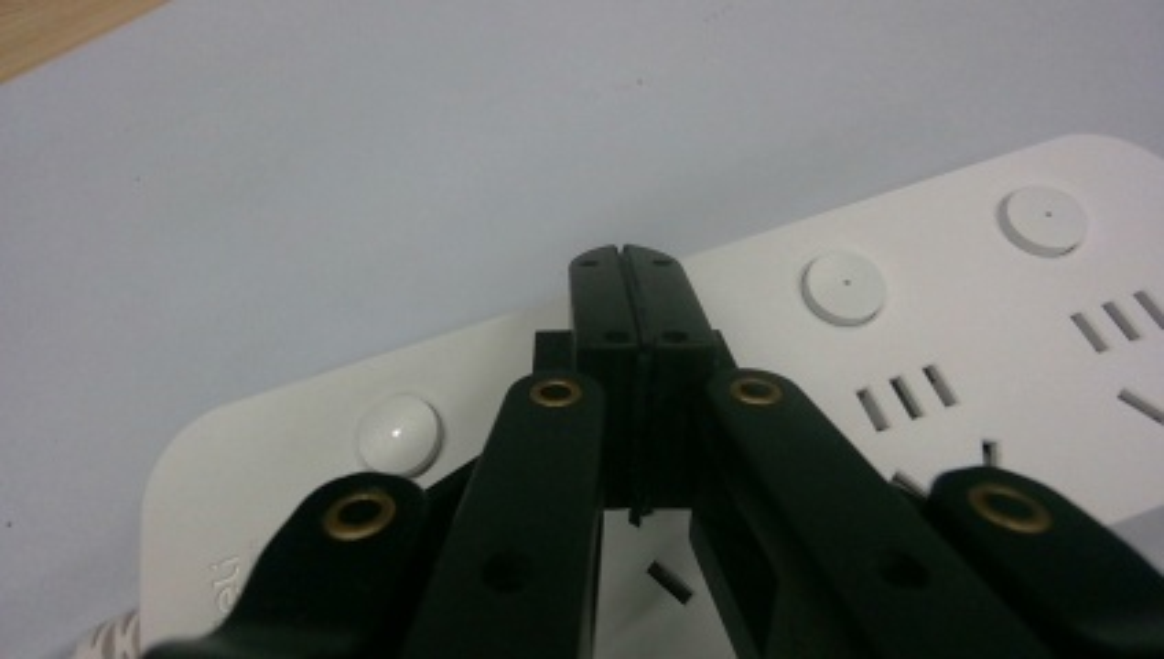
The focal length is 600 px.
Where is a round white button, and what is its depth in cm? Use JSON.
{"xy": [399, 429], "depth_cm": 10.5}
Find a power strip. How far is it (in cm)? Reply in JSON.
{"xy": [882, 361], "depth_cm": 10.7}
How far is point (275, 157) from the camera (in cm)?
17.7
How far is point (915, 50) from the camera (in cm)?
17.7
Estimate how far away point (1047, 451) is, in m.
0.098
